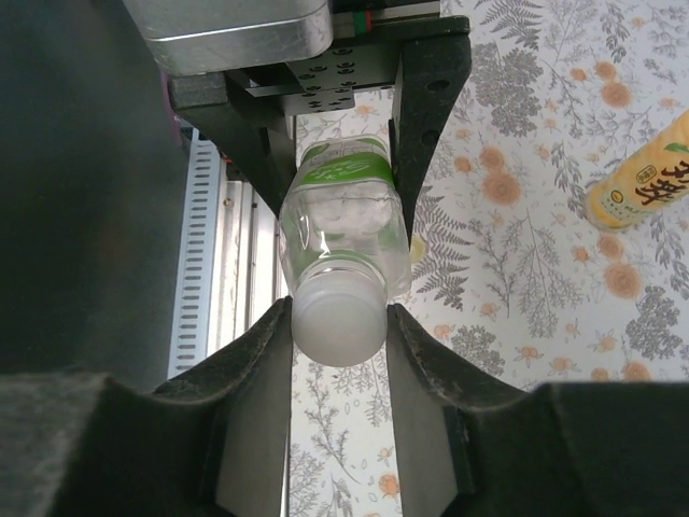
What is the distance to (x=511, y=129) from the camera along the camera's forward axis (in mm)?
548

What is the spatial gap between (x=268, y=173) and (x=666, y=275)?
0.51 m

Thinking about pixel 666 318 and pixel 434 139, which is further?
pixel 666 318

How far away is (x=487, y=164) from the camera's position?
0.53 m

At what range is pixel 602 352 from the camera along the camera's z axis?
45.9 centimetres

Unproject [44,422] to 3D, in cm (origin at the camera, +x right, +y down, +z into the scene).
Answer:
(-2.3, 1.3, 3.2)

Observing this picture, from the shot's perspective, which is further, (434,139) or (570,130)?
(570,130)

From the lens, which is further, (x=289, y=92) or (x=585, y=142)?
(x=585, y=142)

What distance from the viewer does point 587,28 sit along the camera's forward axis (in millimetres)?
601

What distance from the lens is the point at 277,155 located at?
0.624 feet

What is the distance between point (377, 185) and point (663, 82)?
0.61 meters

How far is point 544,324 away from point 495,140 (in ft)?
0.78

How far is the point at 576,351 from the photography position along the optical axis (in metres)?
0.46

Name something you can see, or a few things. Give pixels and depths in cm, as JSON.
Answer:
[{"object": "cap", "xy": [336, 326], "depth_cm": 13.9}]

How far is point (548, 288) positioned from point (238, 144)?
1.389 ft

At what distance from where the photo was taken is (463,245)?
49.9 cm

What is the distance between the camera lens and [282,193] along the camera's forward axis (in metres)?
0.20

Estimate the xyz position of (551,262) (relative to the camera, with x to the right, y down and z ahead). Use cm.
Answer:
(23.9, 0.6, 49.1)
